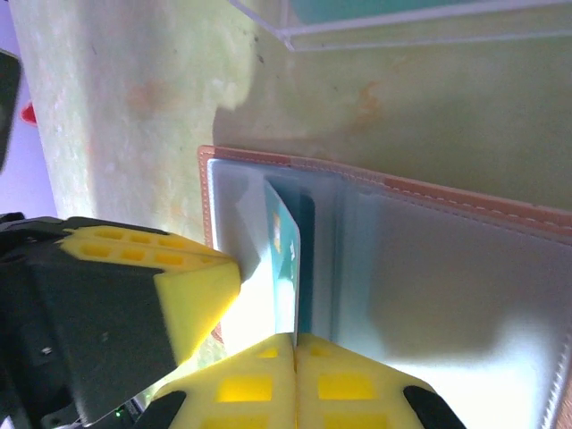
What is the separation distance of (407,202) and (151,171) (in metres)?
0.177

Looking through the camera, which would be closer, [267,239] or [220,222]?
[267,239]

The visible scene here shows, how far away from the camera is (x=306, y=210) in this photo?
0.113m

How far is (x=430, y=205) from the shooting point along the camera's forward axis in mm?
92

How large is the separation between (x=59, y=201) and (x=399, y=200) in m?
0.526

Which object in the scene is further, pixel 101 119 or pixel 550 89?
pixel 101 119

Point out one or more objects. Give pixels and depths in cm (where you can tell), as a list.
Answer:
- teal credit card [288, 259]: 11.4 cm
- clear plastic tray [402, 27]

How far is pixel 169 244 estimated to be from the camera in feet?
0.469

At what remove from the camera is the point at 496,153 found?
7.8 centimetres

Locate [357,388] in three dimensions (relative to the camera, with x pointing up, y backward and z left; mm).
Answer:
(-35, -70, -14)

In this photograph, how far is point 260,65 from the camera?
5.02 inches

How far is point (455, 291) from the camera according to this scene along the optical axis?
9.2cm

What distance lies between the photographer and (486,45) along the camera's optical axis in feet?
0.244

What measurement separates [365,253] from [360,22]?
0.066m

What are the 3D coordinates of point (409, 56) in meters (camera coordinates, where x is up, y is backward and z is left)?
(0.040, -0.087, -0.030)

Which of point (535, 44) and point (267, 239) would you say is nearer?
point (535, 44)

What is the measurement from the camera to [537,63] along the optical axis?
0.226 feet

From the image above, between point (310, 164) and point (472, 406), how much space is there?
0.282ft
